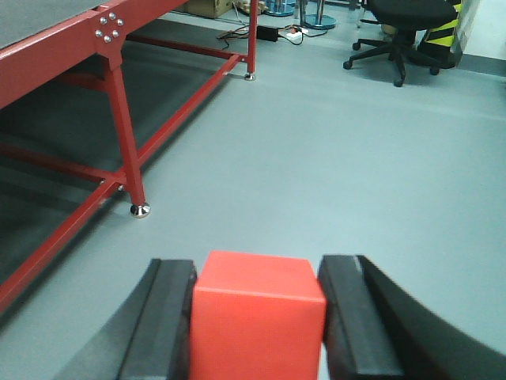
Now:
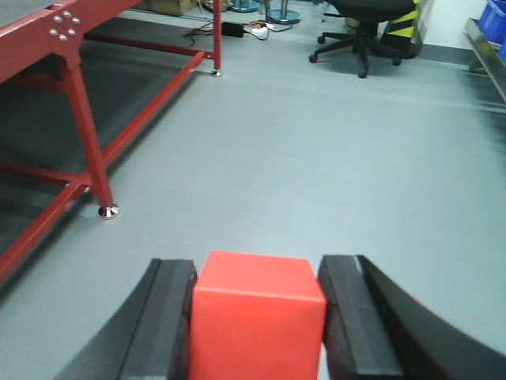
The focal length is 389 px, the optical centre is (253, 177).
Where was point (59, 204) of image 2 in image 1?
[94, 201]
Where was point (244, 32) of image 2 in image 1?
[278, 37]
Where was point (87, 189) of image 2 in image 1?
[121, 187]
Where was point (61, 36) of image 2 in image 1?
[105, 37]
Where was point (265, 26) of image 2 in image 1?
[300, 31]
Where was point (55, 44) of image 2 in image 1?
[100, 45]
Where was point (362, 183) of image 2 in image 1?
[395, 194]
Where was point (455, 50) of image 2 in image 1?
[496, 61]
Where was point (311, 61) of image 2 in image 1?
[345, 67]
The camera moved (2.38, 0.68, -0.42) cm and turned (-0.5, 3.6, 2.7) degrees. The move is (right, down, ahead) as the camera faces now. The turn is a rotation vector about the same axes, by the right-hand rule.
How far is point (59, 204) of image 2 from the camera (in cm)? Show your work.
Same point in image 1: (94, 201)
Lens distortion: small
With the camera's turn undone = (94, 201) rotated by (0.5, -3.6, -2.7) degrees = (66, 206)
Parallax in x = 66 - 59 = 7 px, too small to triangulate
Depth by eye ≈ 136.6 cm
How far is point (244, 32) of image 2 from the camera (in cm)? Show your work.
Same point in image 1: (278, 37)
Lens distortion: small
With the camera's turn undone = (278, 37) rotated by (0.5, -3.6, -2.7) degrees = (247, 33)
Parallax in x = 247 - 244 = 3 px, too small to triangulate
Depth by eye ≈ 324.1 cm
